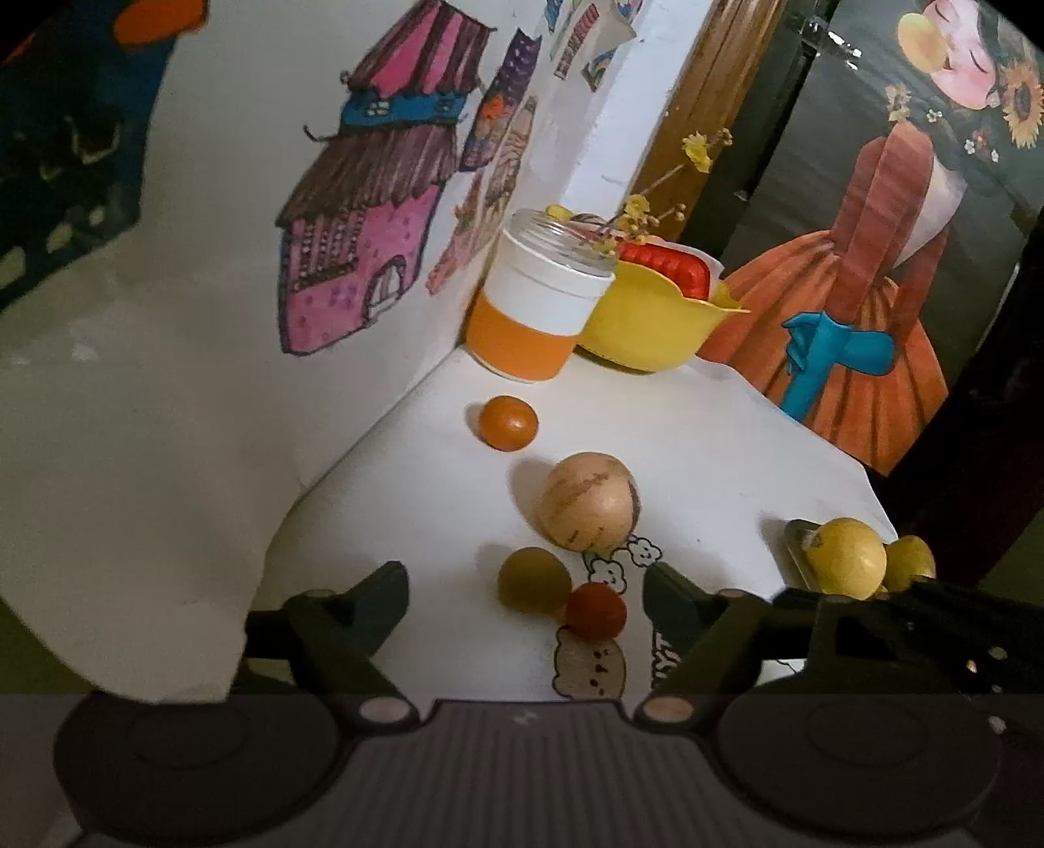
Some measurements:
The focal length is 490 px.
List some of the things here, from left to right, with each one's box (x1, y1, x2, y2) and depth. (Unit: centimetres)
1. white and orange jar: [465, 209, 616, 382]; 29.3 cm
2. orange ball: [478, 396, 538, 452]; 26.0 cm
3. wooden ball: [497, 547, 572, 615]; 17.9 cm
4. wooden ball: [537, 453, 640, 552]; 20.8 cm
5. yellow flower branch: [548, 128, 733, 254]; 31.9 cm
6. orange ball: [564, 583, 627, 642]; 17.9 cm
7. yellow bowl: [578, 262, 748, 372]; 37.3 cm
8. yellow fruit: [804, 518, 887, 600]; 25.0 cm
9. yellow fruit: [884, 536, 936, 592]; 27.6 cm

